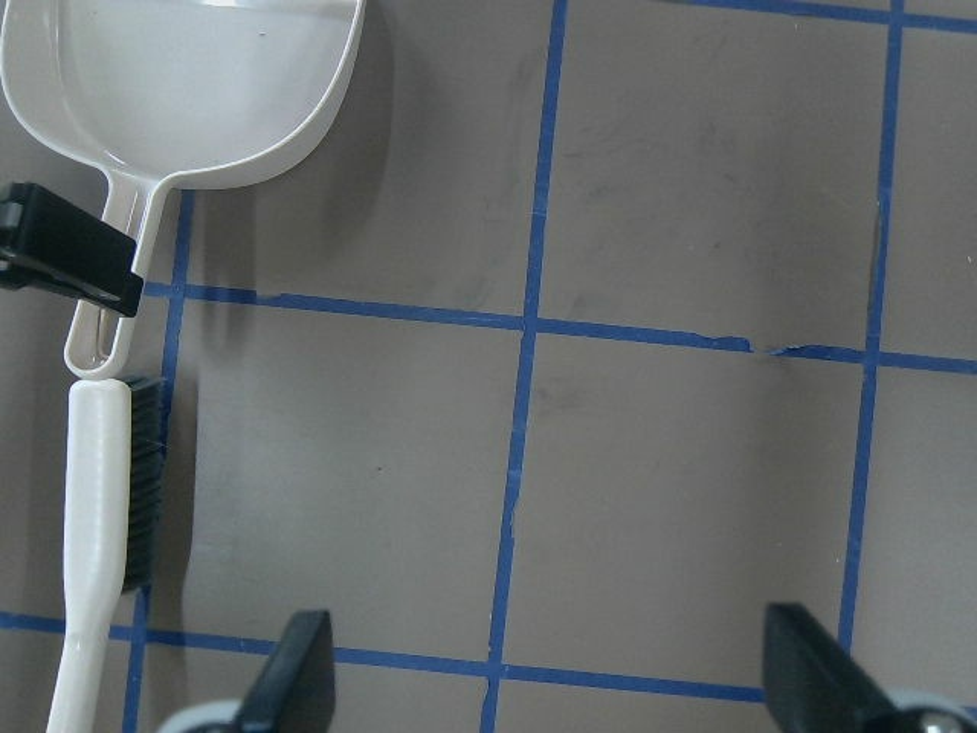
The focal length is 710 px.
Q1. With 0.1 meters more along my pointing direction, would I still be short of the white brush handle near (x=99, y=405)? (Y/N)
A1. Y

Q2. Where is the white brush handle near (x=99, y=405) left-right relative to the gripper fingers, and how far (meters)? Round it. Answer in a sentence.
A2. For the fingers to line up with the white brush handle near (x=99, y=405), the hand should shift 0.25 meters to the left.

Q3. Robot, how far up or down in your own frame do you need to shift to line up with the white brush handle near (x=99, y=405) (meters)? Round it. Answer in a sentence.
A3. Relative to where the jaws point in the wrist view, the white brush handle near (x=99, y=405) is 0.01 meters up.

